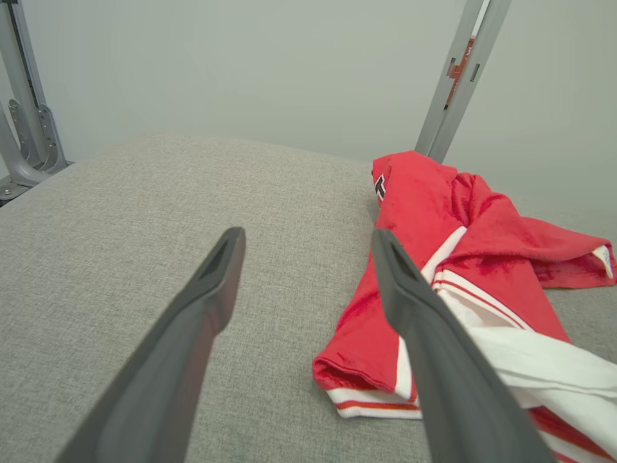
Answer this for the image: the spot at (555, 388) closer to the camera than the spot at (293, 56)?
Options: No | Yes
Yes

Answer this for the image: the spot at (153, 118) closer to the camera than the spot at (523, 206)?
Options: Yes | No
No

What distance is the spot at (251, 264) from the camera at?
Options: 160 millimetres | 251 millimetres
251 millimetres

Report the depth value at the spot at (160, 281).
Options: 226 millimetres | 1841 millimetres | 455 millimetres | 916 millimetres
226 millimetres

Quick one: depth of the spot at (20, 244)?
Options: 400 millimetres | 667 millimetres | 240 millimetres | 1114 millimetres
240 millimetres

